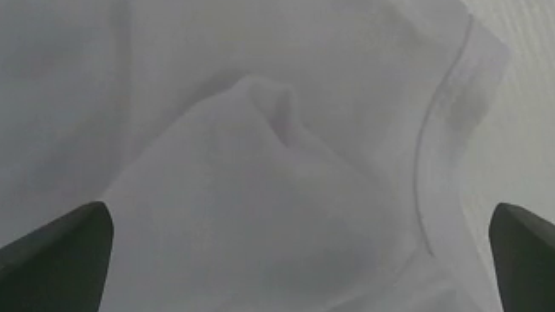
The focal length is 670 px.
> How far must the end effector move forward until its tips are level with the white t-shirt at 251,171? Round it.
4 centimeters in the pointing direction.
> In this picture, the white t-shirt at 251,171 is left of the gripper or right?
Left, I think.
